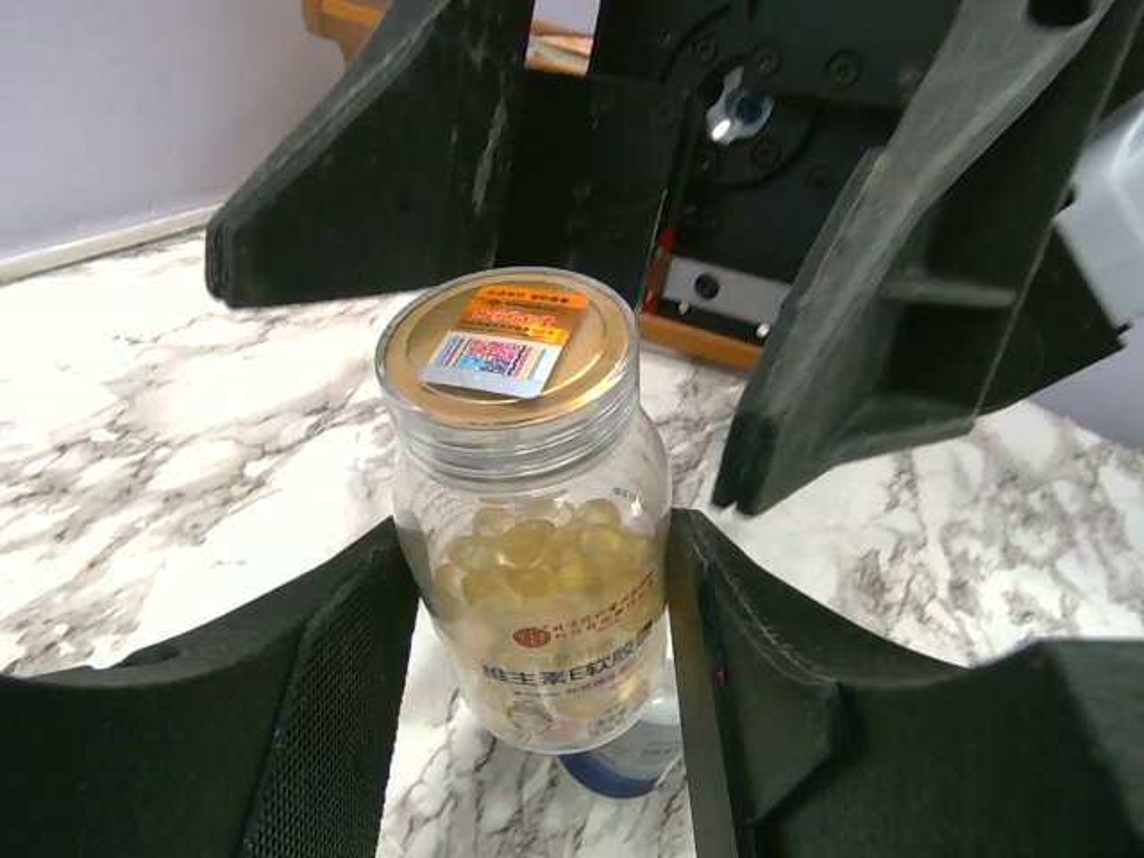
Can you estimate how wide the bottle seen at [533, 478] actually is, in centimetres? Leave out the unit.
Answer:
4.5
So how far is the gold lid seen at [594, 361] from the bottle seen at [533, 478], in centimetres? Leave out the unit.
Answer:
1.8
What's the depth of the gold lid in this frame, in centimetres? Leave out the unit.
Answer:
9.7
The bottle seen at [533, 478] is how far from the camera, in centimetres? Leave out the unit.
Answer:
10.0
